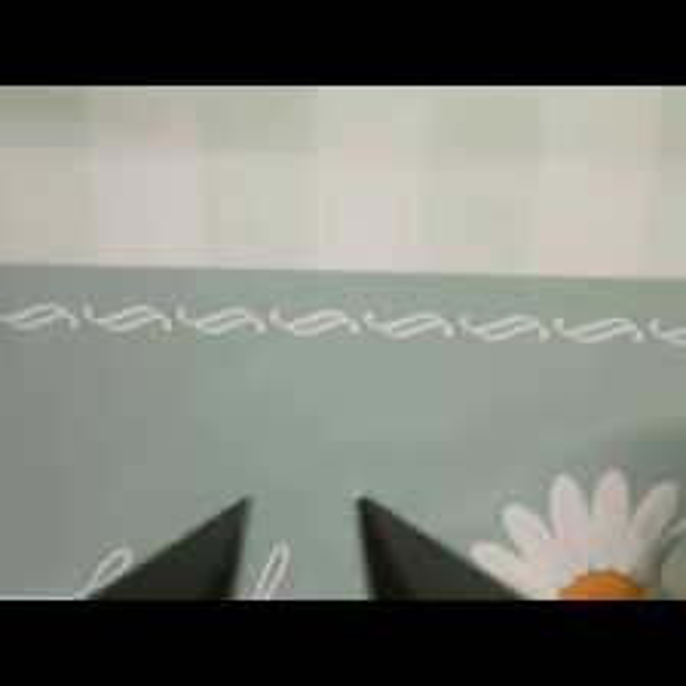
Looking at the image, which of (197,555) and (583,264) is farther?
(583,264)

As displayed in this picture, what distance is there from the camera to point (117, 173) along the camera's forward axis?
263mm

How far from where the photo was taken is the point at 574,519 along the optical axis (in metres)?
0.292

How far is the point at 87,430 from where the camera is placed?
11.39 inches

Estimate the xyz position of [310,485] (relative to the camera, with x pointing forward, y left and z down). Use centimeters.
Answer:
(29.3, -0.5, 4.4)

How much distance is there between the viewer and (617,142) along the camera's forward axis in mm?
258

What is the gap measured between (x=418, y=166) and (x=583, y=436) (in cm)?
12.6

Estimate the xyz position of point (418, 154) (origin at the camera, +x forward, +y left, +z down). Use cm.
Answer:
(26.0, -4.4, -8.4)

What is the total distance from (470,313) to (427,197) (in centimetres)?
4.8

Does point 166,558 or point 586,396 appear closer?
point 166,558

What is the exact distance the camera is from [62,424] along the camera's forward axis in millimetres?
289

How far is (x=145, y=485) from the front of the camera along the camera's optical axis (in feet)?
0.968

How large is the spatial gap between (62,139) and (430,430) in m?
0.180

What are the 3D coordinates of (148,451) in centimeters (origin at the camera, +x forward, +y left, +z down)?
(29.1, 6.2, 2.9)

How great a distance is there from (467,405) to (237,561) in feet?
0.455

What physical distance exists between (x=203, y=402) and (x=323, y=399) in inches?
1.91

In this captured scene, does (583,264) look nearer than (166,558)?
No

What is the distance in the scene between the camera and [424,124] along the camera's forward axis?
0.257 meters

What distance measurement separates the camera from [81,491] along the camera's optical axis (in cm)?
29.7

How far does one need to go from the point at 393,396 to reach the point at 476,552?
0.253 ft

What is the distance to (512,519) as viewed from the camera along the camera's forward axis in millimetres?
293
